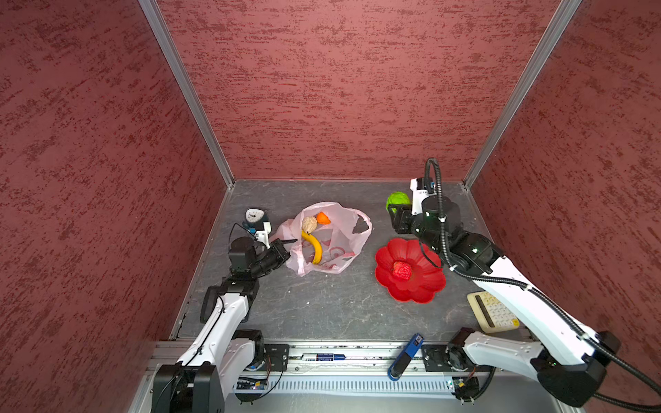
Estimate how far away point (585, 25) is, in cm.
68.6
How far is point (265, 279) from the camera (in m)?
0.908
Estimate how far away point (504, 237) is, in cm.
101.6
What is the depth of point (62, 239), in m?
0.509
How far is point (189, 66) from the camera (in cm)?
85.9
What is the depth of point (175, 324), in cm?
86.3
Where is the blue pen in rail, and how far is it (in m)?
(312, 357), 0.747 m
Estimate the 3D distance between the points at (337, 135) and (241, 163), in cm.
48.9
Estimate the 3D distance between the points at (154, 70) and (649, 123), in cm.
129.0
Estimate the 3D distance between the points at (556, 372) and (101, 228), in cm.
96.5
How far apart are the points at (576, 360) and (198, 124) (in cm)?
124.6
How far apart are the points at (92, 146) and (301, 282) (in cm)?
68.6
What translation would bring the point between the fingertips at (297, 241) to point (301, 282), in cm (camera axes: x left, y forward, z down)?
-0.1, 9.4, 16.4
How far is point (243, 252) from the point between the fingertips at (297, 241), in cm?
22.3
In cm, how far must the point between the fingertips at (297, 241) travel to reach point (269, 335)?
31.2
